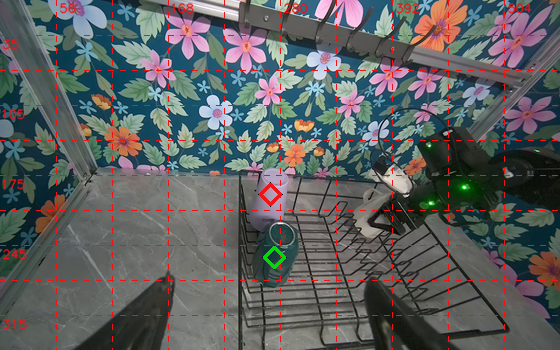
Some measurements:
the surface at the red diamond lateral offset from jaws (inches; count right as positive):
0.3
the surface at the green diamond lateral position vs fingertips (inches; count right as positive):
0.5
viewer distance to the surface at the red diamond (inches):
16.0
